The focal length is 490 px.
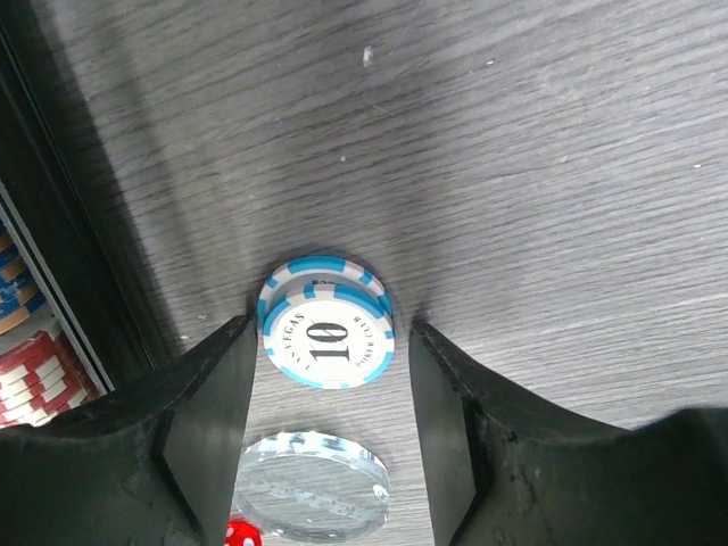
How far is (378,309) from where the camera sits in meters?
0.134

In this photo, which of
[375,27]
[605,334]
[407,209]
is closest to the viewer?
[375,27]

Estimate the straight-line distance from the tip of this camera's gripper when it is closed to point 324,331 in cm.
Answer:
1.2

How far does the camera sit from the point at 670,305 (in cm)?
14.2

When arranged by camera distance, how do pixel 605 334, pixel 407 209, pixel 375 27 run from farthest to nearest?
pixel 605 334 > pixel 407 209 > pixel 375 27

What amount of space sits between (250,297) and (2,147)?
0.242 feet

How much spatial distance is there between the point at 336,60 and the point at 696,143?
0.278 ft

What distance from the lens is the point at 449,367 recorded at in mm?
102

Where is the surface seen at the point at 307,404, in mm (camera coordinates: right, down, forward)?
(-20, 47, 174)

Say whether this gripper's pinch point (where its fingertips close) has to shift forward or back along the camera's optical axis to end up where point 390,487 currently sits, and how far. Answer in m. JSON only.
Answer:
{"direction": "forward", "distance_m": 0.051}

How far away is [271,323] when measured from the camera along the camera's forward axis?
137 millimetres

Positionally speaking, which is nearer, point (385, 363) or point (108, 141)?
point (108, 141)

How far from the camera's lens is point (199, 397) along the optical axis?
88 millimetres

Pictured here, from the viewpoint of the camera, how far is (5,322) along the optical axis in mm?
106

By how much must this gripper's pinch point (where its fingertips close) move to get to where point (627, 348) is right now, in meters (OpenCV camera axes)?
(0.090, 0.006, 0.003)

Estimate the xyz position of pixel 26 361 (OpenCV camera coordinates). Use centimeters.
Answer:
(-8.0, 2.1, 11.2)

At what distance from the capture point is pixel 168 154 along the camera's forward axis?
12.2cm

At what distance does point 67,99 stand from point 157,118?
2.2 cm

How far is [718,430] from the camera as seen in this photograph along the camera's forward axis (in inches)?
1.35

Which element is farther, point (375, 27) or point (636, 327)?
point (636, 327)

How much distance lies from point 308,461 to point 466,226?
0.359ft

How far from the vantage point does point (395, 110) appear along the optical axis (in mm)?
115

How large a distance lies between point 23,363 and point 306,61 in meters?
0.096

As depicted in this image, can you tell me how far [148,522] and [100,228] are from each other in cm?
8.5

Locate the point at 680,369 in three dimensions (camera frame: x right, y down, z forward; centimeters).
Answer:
(9.8, 3.0, 15.6)

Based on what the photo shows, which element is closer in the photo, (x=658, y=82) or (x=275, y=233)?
(x=658, y=82)

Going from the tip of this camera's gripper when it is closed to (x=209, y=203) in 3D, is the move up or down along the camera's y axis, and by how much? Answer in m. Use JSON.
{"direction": "up", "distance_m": 0.036}
